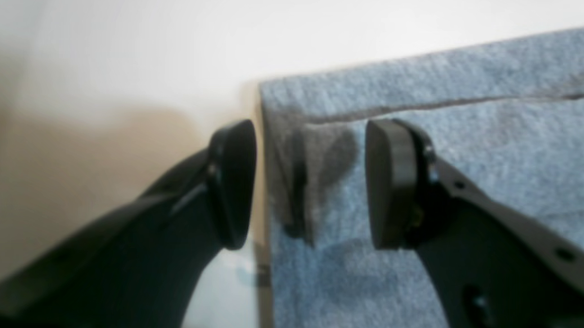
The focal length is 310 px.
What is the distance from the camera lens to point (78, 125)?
18.3 centimetres

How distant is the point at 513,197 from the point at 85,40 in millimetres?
246

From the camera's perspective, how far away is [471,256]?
7.0cm

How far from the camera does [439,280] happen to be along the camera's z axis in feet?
0.28

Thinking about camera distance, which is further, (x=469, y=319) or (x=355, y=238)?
(x=355, y=238)

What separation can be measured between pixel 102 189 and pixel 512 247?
203 millimetres

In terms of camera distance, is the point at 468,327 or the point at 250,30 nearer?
the point at 468,327

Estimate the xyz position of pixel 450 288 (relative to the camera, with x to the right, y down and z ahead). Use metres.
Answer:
(0.043, 0.034, 0.080)

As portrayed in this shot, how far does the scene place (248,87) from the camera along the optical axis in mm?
173

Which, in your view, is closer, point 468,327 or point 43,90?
point 468,327

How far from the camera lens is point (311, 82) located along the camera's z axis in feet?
0.55

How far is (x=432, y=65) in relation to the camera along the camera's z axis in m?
0.16

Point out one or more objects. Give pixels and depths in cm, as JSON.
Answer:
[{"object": "t-shirt", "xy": [486, 146], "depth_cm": 14.5}]

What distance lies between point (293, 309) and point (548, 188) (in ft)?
0.52

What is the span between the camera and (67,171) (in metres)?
0.19

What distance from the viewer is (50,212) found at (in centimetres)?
19.4

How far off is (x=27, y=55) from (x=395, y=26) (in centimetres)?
20.4

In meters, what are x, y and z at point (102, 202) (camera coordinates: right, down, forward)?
(-0.111, 0.023, 0.191)
